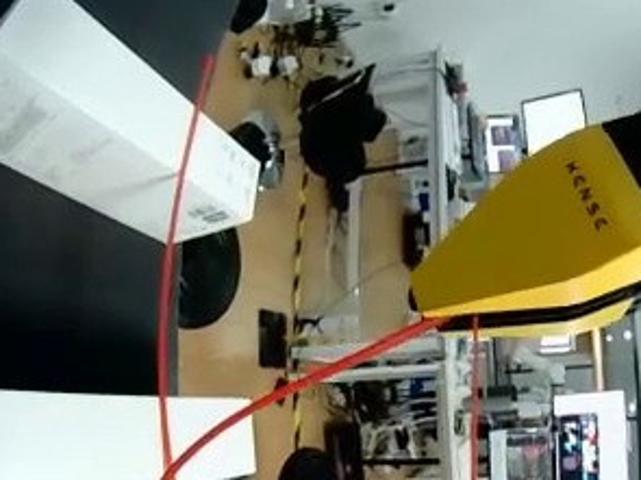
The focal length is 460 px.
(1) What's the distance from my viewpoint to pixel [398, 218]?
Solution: Estimated at 3826 millimeters.
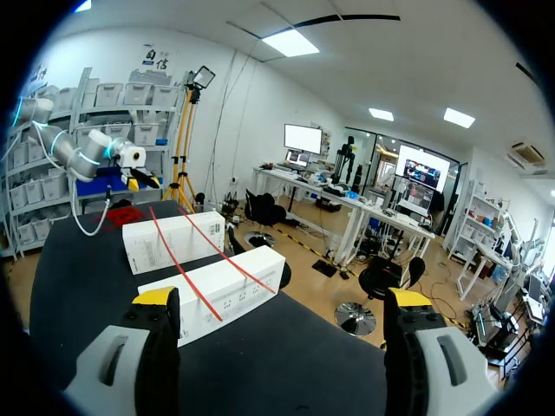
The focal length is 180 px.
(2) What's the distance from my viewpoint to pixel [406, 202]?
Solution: Estimated at 1653 millimeters.
